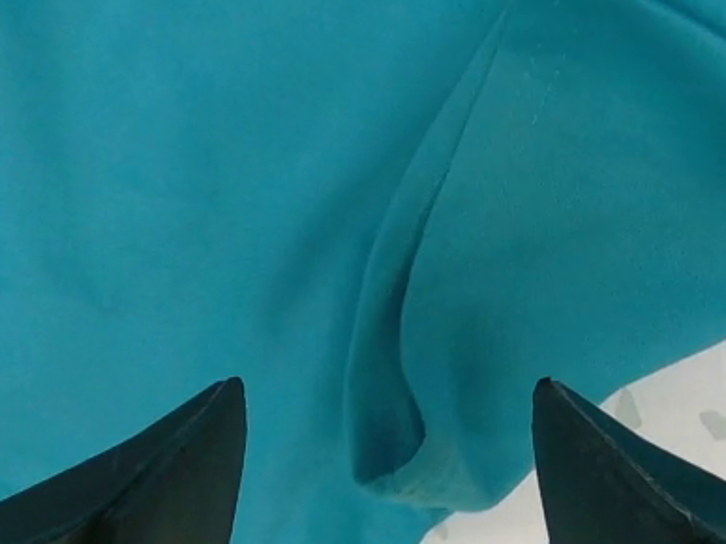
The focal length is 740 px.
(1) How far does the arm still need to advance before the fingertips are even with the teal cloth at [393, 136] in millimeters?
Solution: About 72 millimetres
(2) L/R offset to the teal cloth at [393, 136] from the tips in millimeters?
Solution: Right 1 millimetre
